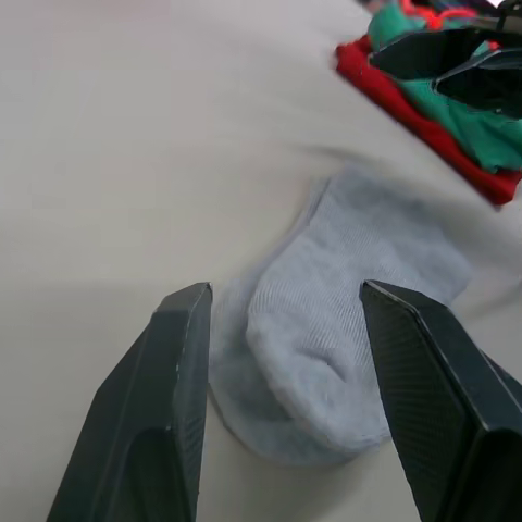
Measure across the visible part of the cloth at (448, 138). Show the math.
Real size: about 20.2 cm
Edges: (342, 45), (513, 195)
Apparent size = sqrt((513 - 342)^2 + (195 - 45)^2) = 227 px
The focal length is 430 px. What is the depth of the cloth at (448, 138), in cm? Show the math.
Depth = focal length * real size / apparent size = 430 * 20.2 / 227 = 38.3 cm
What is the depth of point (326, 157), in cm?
26.0
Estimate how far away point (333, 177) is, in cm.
24.5
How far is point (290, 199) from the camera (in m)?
0.215
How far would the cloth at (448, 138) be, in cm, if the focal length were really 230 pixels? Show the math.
Depth = focal length * real size / apparent size = 230 * 20.2 / 227 = 20.5 cm
